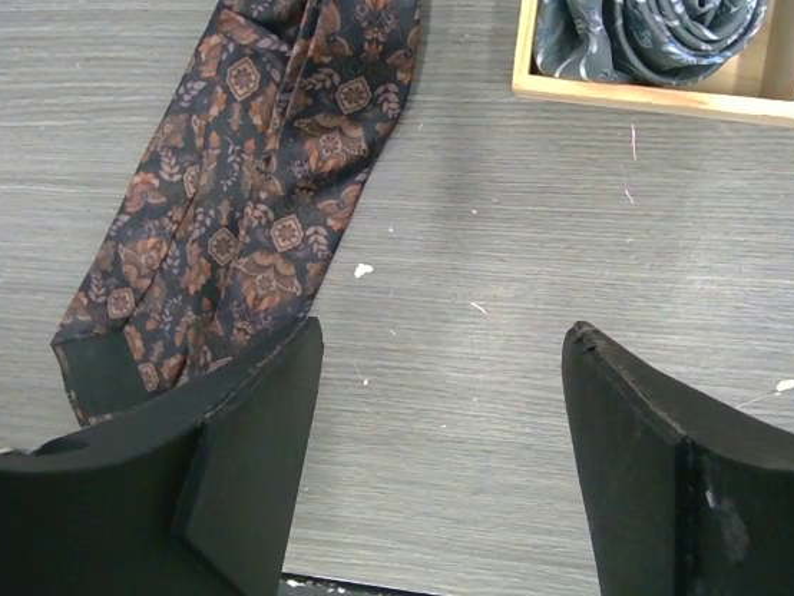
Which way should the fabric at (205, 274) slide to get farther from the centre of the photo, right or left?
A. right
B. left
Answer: B.
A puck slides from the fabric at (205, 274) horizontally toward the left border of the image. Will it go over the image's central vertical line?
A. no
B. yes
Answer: A.
